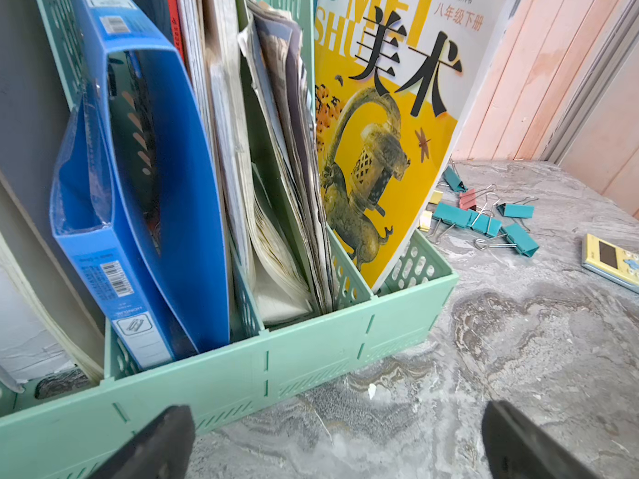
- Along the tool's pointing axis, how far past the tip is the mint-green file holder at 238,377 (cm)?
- 7.5 centimeters
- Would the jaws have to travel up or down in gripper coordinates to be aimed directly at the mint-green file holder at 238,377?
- down
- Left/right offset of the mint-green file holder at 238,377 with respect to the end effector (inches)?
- 2.4 inches left
